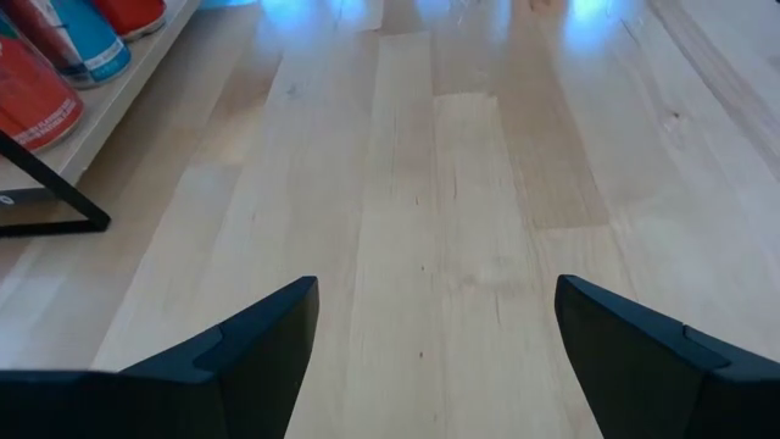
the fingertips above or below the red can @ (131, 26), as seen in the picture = below
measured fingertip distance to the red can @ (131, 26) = 34.5cm
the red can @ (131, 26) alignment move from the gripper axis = left: 22.0cm, then up: 9.7cm
